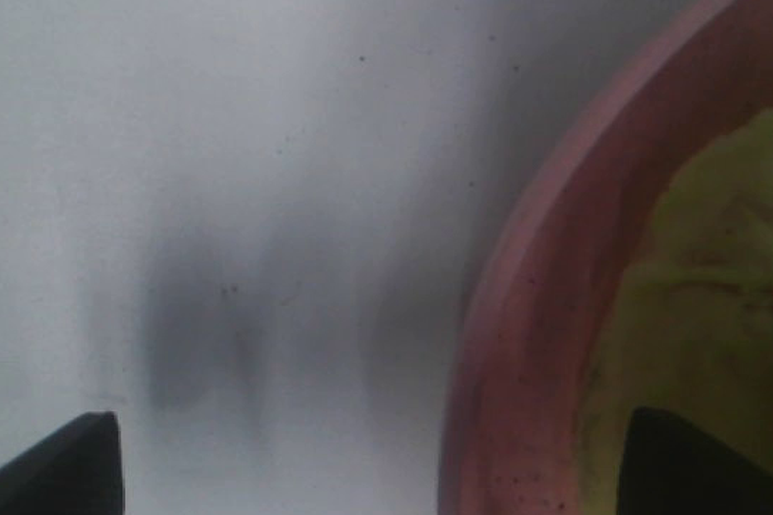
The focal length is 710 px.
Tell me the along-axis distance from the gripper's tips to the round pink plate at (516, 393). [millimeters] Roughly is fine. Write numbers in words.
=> Nine millimetres
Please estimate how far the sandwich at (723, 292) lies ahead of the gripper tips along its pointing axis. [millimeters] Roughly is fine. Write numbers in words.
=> Six millimetres
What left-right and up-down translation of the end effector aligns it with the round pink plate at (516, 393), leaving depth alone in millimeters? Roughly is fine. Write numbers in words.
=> Right twenty-six millimetres, up eight millimetres
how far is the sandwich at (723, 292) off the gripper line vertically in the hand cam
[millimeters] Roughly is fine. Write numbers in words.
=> Up twenty-eight millimetres
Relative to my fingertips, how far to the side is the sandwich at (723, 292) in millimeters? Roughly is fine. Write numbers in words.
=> Right fifty-eight millimetres
